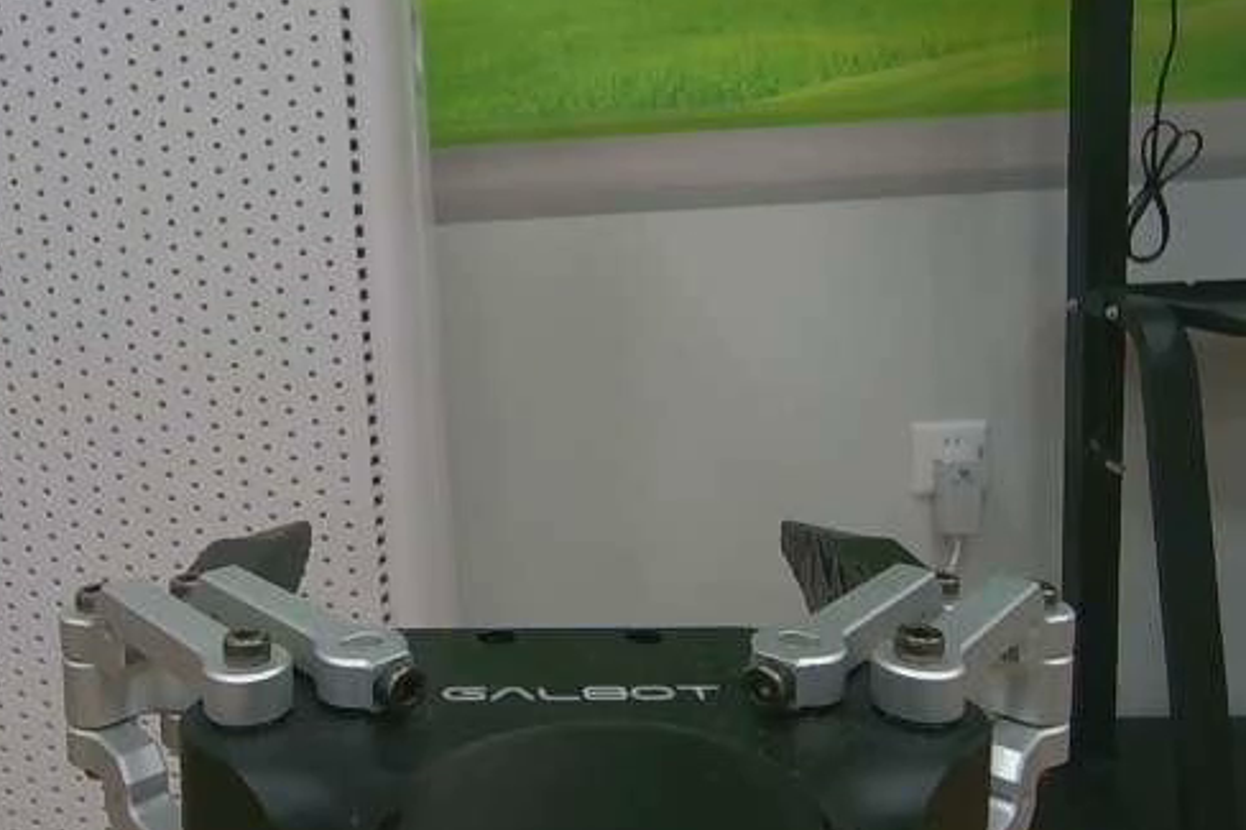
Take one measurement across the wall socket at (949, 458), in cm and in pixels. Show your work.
Actual size ≈ 7.8 cm
Edges: (912, 458), (986, 458)
Size in the image = 986 - 912 = 74 px
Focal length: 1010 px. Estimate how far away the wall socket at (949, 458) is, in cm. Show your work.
Distance = focal length × actual size / size in the image = 1010 × 7.8 / 74 = 106.5 cm
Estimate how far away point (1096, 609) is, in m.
1.02
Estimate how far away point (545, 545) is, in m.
1.16
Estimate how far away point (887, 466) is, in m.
1.13
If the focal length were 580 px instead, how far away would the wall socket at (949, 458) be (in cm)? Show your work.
Distance = focal length × actual size / size in the image = 580 × 7.8 / 74 = 61.1 cm
